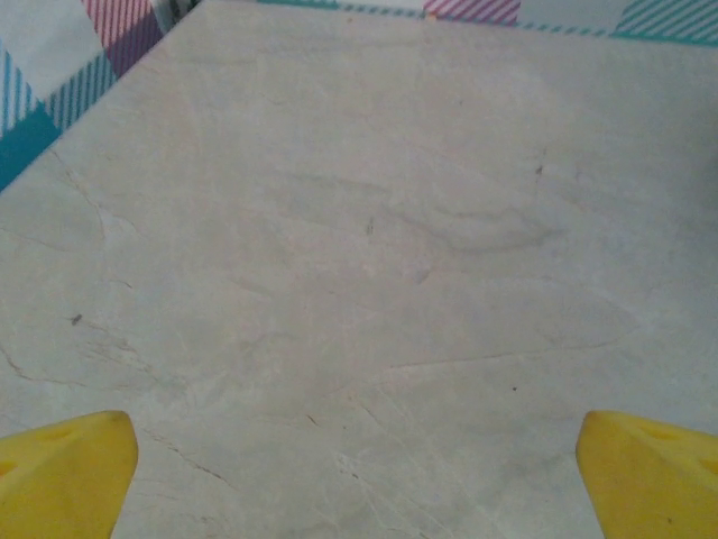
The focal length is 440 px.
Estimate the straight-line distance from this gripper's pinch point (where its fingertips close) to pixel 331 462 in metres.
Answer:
0.086

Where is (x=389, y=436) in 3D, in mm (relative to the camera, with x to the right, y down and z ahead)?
(15, 66, 175)

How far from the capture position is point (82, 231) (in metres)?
0.243

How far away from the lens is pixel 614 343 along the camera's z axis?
198 millimetres

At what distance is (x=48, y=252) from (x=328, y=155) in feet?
0.548

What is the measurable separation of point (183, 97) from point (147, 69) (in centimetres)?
5.6

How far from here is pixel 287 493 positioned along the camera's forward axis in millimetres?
163

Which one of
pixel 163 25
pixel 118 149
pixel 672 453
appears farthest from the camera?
pixel 163 25

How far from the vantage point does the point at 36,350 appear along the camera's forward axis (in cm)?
19.9

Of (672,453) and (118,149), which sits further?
(118,149)

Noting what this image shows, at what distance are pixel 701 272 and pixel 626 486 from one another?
0.196 metres

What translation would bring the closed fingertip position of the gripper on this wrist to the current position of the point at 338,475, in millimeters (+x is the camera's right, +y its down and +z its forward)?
(-6, 42, 74)

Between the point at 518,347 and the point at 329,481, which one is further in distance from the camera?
the point at 518,347

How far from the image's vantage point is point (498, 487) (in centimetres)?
16.3

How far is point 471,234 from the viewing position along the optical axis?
23.8 centimetres

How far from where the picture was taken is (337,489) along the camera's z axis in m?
0.164

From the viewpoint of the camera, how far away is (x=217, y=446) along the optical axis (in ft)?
0.569

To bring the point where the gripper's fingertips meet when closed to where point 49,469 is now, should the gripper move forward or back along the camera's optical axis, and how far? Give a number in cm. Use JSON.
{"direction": "back", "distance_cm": 2.4}

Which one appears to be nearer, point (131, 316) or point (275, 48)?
point (131, 316)

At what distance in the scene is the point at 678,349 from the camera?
0.642 ft

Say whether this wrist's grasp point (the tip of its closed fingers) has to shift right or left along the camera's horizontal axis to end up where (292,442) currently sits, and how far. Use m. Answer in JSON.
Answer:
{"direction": "left", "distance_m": 0.025}

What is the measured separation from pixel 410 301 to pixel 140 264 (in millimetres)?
140

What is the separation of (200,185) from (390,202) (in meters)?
0.115

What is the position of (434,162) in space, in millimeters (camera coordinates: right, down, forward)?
(51, -68, 275)

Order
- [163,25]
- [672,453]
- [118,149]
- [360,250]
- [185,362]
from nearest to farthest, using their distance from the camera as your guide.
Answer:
[672,453], [185,362], [360,250], [118,149], [163,25]

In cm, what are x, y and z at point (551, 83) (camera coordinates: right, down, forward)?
(14.9, -14.1, 32.8)

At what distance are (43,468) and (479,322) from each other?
17.5 cm
